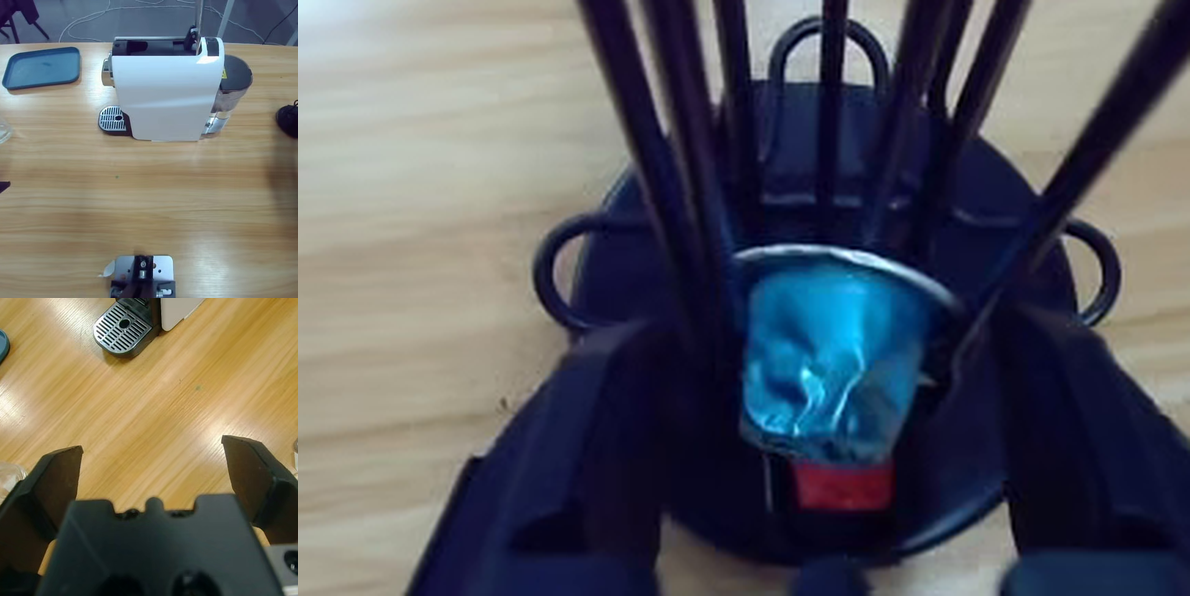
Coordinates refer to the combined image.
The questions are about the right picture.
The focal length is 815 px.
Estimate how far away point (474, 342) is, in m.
0.178
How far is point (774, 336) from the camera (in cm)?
10.7
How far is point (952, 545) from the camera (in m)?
0.172
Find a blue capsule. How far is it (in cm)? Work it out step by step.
Location: (832, 353)
Edges: (845, 251), (845, 465)
Size in pixels = 465 - 251 = 214 px
True size ≈ 3.0 cm
Depth = focal length * true size / size in pixels = 815 * 3.0 / 214 = 11.4 cm
